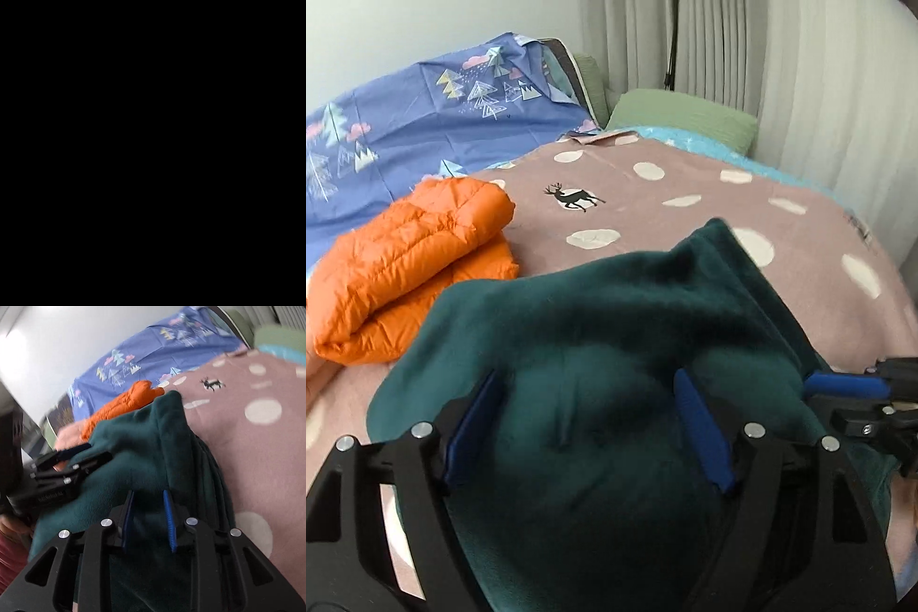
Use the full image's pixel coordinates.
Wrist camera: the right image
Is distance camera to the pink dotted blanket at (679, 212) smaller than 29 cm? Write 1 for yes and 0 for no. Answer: 0
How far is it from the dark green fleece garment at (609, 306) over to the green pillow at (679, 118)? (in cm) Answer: 91.8 cm
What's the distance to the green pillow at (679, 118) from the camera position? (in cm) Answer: Depth: 77.7 cm.
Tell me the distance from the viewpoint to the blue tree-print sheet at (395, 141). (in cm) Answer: Maybe 57.2 cm.
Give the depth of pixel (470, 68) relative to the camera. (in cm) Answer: Somewhere near 61.9 cm.
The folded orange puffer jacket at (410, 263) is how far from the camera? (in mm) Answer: The camera is 188 mm from the folded orange puffer jacket at (410, 263).
